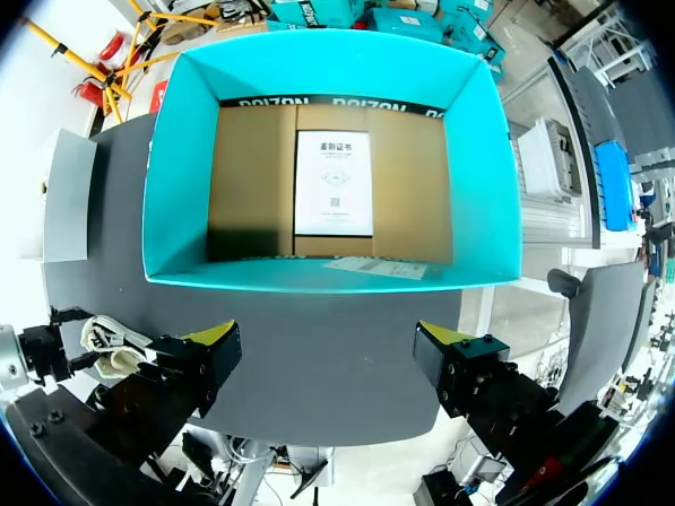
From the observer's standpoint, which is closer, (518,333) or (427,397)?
(427,397)

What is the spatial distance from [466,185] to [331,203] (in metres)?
0.202

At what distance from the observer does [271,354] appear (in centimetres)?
35.4

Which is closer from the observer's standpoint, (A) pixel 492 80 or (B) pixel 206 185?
(A) pixel 492 80

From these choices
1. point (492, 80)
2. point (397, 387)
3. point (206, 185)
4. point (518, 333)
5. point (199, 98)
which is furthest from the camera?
point (518, 333)

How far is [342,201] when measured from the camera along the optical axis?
34.3cm

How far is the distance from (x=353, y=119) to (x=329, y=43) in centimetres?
14.3

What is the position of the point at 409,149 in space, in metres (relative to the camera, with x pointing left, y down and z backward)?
(-0.115, -0.162, -0.340)

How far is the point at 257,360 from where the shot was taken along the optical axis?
0.354 m

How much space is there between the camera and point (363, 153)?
33.9cm

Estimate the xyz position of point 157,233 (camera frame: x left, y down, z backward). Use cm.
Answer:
(19.4, -1.9, -20.4)

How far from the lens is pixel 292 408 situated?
362 millimetres

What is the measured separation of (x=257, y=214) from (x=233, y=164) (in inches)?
3.59

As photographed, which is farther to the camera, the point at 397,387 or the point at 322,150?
the point at 397,387

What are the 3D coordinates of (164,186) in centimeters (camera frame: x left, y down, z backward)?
(19.5, -7.3, -21.0)

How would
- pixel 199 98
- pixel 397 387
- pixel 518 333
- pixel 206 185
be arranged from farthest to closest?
pixel 518 333
pixel 397 387
pixel 206 185
pixel 199 98

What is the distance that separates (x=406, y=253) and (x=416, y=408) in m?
0.307

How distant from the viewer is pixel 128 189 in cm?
32.5

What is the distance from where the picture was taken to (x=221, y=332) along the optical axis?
9.6 cm

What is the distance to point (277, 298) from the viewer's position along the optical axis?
0.350m

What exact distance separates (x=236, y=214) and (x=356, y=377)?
1.073ft

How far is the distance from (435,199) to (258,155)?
28.4cm

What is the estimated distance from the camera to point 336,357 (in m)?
0.358
